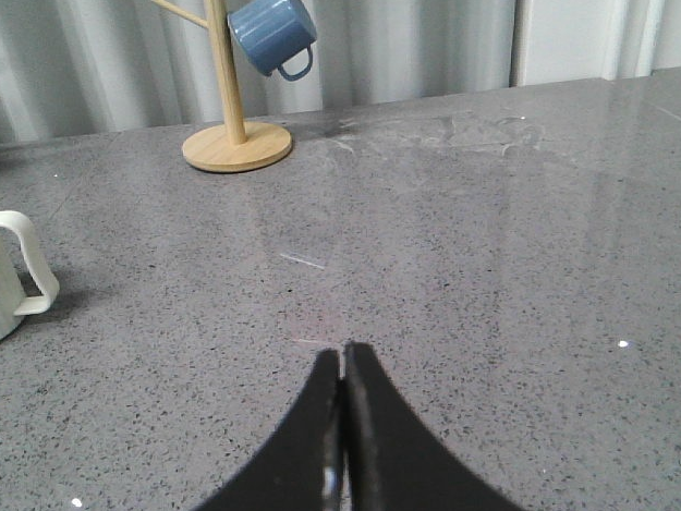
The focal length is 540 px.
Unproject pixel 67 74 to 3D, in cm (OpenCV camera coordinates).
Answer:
(-35.4, -23.4, 69.5)

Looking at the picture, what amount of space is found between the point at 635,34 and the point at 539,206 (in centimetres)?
41.8

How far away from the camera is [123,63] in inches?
27.23

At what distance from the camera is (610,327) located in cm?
33.8

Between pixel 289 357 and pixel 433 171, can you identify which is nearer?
pixel 289 357

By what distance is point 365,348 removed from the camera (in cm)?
11.3

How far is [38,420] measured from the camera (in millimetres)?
312

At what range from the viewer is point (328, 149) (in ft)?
2.031

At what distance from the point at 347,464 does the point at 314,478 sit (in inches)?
0.99

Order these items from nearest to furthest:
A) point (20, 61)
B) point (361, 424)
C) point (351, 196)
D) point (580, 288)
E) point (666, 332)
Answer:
point (361, 424)
point (666, 332)
point (580, 288)
point (351, 196)
point (20, 61)

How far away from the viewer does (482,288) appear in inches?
14.99

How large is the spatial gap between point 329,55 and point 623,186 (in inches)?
16.50

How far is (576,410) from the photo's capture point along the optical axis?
288 mm

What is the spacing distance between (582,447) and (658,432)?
41 millimetres

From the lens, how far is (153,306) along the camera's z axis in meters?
0.393

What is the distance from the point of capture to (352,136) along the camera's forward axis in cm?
64.9

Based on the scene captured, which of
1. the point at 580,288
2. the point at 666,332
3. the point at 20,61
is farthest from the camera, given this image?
the point at 20,61

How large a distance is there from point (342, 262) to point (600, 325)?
185 millimetres

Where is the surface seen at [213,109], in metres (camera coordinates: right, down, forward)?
(-0.176, -0.202, 0.740)

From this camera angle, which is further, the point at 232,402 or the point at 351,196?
the point at 351,196

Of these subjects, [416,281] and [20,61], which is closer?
[416,281]

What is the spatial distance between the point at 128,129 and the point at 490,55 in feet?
1.685

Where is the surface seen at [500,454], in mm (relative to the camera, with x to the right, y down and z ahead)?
(79, 98, 270)
